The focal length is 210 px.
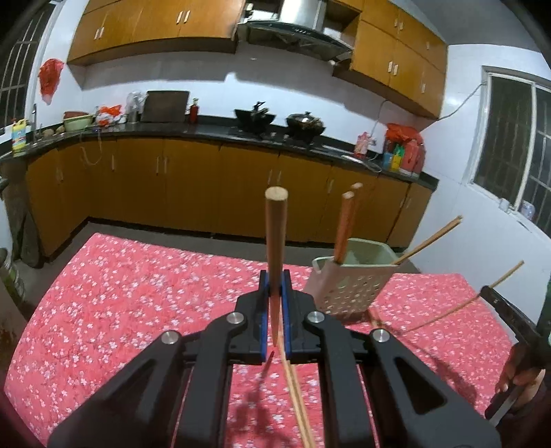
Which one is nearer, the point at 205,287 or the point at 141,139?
the point at 205,287

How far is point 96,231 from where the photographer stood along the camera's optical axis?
1.22 meters

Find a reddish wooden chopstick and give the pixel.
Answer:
(274, 241)

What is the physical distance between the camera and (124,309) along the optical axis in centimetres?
25.6

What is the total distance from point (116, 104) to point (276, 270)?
2240mm

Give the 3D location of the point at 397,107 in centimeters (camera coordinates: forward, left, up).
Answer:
(170.9, -129.9, 123.8)

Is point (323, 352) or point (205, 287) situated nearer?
point (323, 352)

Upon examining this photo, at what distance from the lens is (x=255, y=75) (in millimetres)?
1463

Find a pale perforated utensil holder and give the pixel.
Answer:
[348, 286]

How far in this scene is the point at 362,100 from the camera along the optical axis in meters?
1.66

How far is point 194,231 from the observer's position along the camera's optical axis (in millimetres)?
1558

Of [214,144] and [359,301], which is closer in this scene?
[359,301]

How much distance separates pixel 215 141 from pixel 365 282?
1193mm

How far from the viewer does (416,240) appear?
180.0 centimetres

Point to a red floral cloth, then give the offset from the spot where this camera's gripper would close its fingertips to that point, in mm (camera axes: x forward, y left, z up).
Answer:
(138, 293), offset (163, 233, -82)

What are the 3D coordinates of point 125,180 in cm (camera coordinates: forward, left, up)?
(119.3, 104.6, 30.9)

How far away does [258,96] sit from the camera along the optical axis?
5.118 feet

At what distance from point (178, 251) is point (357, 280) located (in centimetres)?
34.9

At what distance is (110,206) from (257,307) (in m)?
1.72

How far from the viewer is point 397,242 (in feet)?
6.04
